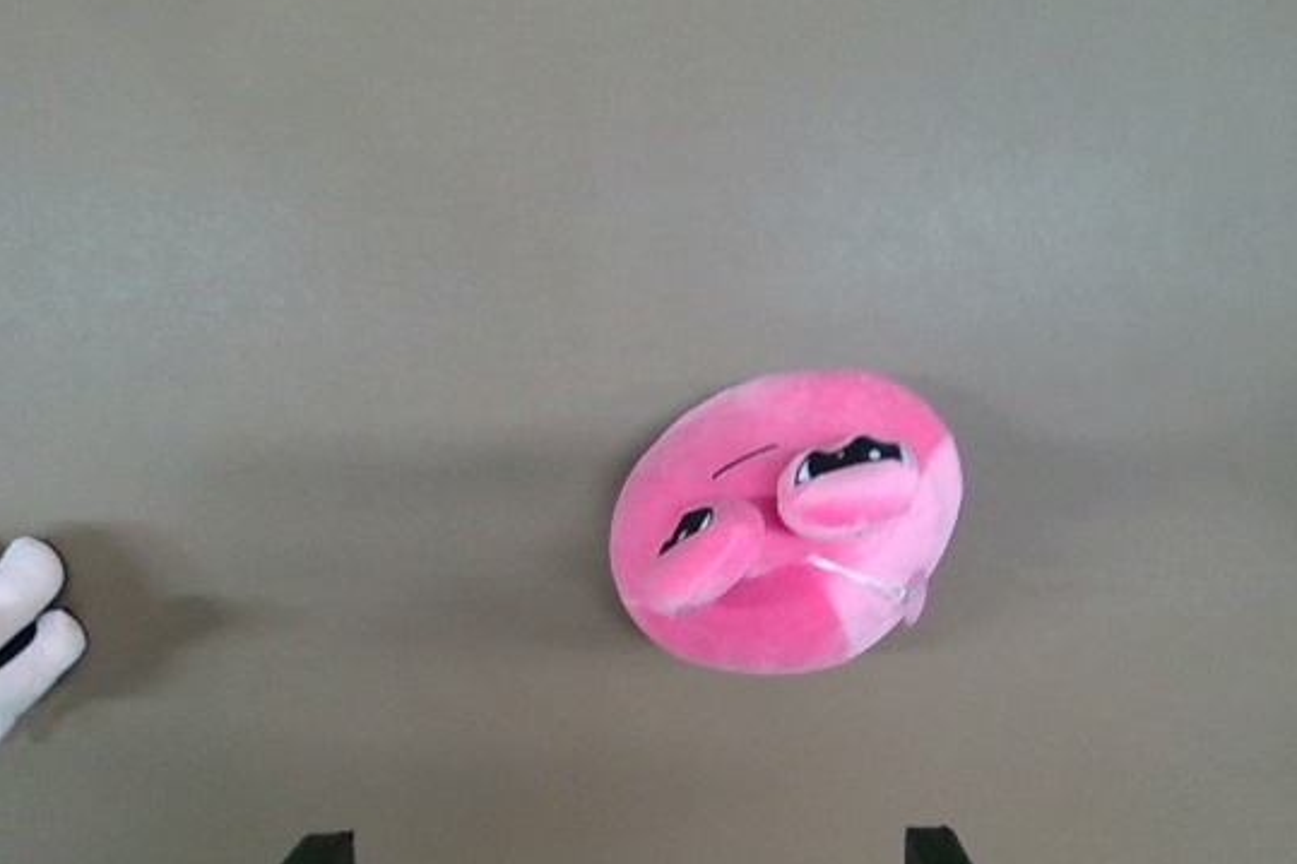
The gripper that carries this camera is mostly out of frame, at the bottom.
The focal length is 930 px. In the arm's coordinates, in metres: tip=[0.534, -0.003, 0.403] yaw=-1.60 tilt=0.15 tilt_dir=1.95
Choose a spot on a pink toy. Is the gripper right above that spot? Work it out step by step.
Pink toy: pixel (788, 518)
Going straight down, the gripper lands at: (739, 550)
Gap right in the picture ≈ 0.020 m
Gap up in the picture ≈ 0.014 m
Picture right, in the arm's axes = (cos(yaw), sin(yaw)) = (cos(-1.60), sin(-1.60)) = (-0.029, -1.000)
Picture up, in the arm's axes = (-sin(yaw), cos(yaw)) = (1.000, -0.029)
Move = gap right · picture right + gap up · picture up = 0.020 · (-0.029, -1.000) + 0.014 · (1.000, -0.029) = (0.013, -0.020) m
Goal = tip + move = (0.534, -0.003) + (0.013, -0.020) = (0.547, -0.023) m
Distance to move = √(0.013² + (-0.020)²) = 0.024 m
Lined up (within 0.02 m)? 0.024 ≥ 0.02, so no
